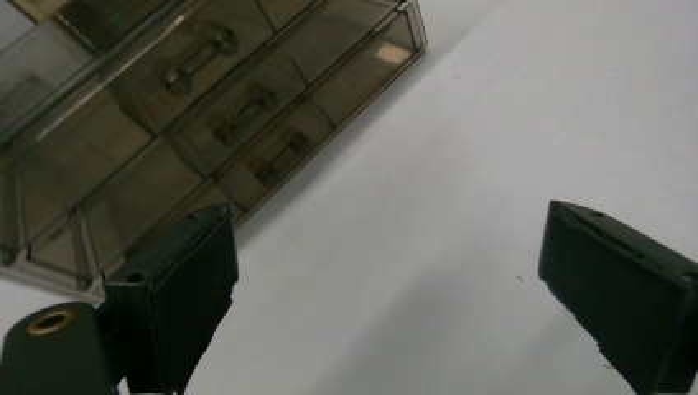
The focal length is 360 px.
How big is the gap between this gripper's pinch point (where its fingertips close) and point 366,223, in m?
0.065

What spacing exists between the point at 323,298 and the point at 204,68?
115 millimetres

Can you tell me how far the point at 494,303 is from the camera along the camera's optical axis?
13.9 cm

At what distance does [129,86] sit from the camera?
13.9 cm

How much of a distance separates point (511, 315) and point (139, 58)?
6.80 inches

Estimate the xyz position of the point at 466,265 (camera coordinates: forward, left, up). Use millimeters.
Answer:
(151, -49, -29)

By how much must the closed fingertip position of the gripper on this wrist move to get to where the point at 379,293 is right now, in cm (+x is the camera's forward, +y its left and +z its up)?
(4.5, -0.4, -3.5)

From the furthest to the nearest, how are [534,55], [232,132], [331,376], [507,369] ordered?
[534,55]
[232,132]
[331,376]
[507,369]

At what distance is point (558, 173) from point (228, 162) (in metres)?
0.156

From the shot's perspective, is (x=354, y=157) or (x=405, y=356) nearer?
(x=405, y=356)

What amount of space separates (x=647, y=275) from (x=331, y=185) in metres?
0.152

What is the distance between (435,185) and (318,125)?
0.246ft

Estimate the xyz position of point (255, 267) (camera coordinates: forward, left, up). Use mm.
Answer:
(189, 49, -37)

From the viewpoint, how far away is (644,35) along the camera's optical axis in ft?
0.580

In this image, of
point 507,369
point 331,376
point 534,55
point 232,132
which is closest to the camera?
point 507,369

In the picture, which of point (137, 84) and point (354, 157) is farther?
point (354, 157)

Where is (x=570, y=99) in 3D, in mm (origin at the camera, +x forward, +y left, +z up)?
(173, -108, 48)

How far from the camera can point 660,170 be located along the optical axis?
14.2cm

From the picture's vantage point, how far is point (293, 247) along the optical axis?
0.187 m

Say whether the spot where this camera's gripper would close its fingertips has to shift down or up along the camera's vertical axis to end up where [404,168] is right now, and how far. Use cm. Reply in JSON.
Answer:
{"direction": "up", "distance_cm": 2.3}

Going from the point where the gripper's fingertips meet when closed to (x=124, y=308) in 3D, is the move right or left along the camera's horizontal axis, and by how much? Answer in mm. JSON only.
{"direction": "left", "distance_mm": 48}

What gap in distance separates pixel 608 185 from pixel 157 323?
0.545ft

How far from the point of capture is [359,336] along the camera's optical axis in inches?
5.97

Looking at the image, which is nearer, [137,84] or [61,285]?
[137,84]

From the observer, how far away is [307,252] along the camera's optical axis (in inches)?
7.17

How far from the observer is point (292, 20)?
0.165 meters

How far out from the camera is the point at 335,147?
0.212 meters
